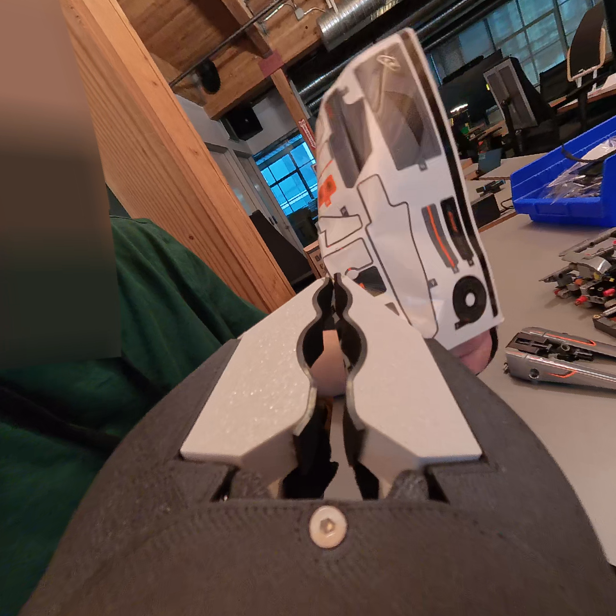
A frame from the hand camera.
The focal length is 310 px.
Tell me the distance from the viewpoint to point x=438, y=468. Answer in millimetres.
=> Estimated at 60 millimetres.
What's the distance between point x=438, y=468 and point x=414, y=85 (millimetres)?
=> Estimated: 140 millimetres.
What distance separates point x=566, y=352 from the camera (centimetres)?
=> Roughly 27.3 centimetres from the viewpoint.
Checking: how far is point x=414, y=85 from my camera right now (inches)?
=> That's 4.9 inches.
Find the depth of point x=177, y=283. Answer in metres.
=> Point x=177, y=283 sits about 0.376 metres away.
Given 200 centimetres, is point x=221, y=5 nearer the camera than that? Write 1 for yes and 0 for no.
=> 0
